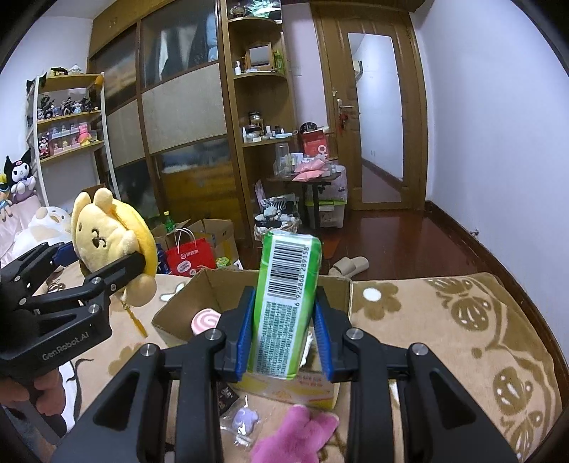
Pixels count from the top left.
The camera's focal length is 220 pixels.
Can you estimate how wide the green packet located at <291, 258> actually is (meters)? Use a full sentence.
The green packet located at <291, 258> has a width of 0.027 meters.
